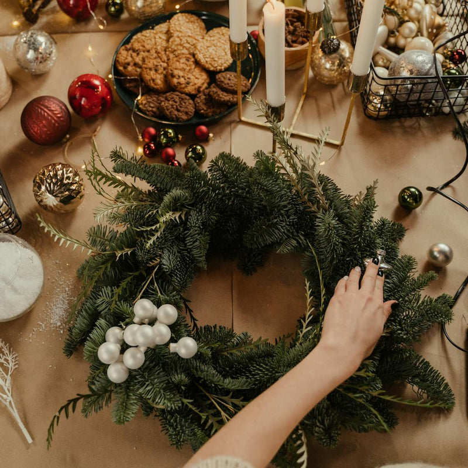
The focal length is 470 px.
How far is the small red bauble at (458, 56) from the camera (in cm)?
106.2
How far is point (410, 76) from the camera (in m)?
1.012
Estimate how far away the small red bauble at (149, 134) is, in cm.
106.1
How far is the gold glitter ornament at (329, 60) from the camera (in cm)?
109.2
